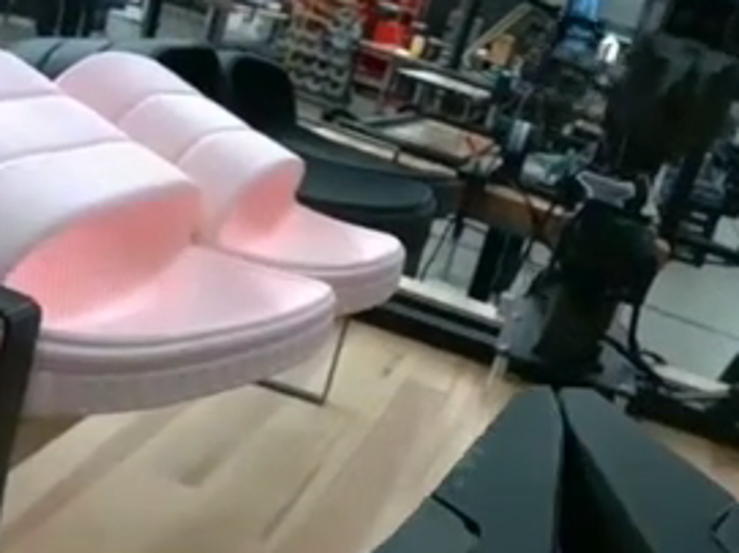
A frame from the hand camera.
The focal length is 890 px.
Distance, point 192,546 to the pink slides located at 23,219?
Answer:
It comes to 26.2cm.
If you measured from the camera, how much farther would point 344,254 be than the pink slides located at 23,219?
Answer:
10.1cm.
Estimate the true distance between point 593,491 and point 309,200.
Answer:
Somewhere around 31.7cm.
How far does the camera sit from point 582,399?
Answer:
It's 10.0cm away.
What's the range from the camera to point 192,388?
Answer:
21.3cm from the camera.
